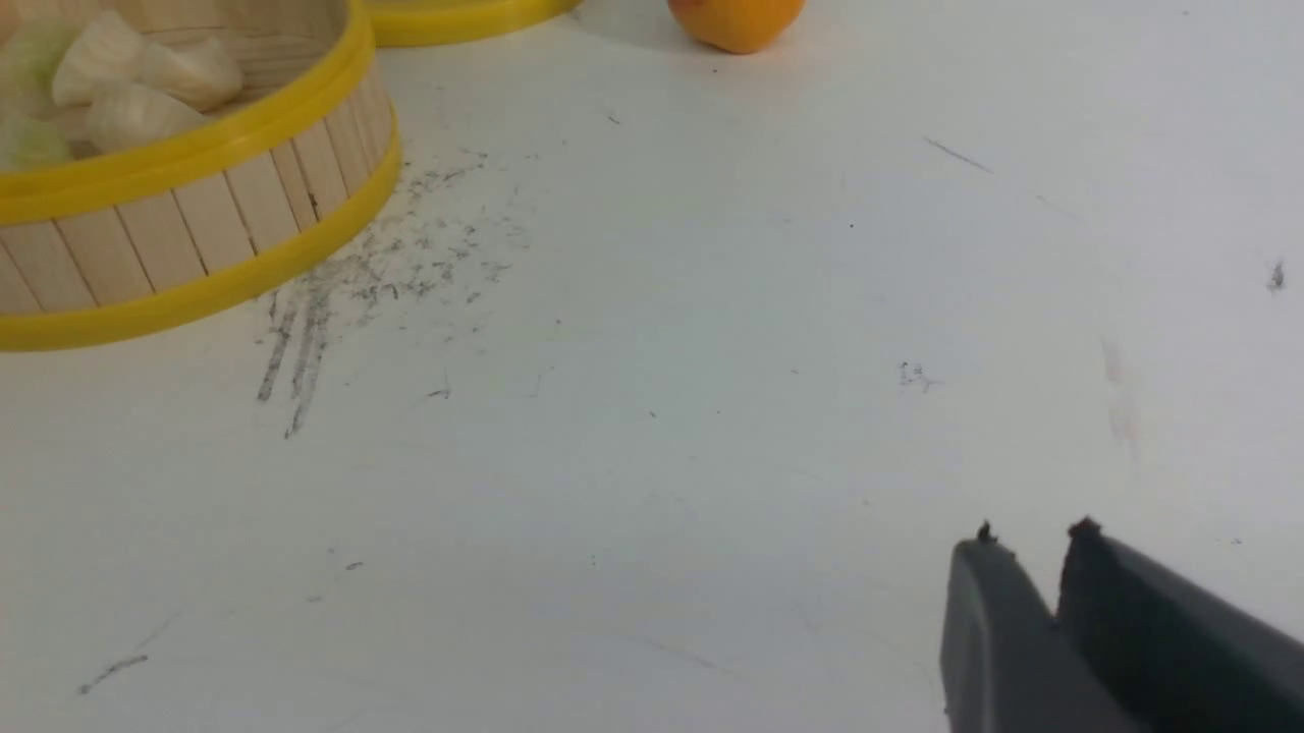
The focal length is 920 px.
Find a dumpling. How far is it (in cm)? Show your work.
Position in the image: (133, 113)
Opposite edges: (86, 129), (178, 100)
Span in the image = √((178 - 86)² + (129 - 100)²) = 96 px
True span ≈ 3.8 cm
Distance = focal length × true span / span in the image = 920 × 3.8 / 96 = 36.4 cm
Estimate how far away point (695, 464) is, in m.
0.285
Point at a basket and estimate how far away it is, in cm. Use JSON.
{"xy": [205, 218], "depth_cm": 32.3}
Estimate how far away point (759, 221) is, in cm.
38.2
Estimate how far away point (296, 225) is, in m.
0.355
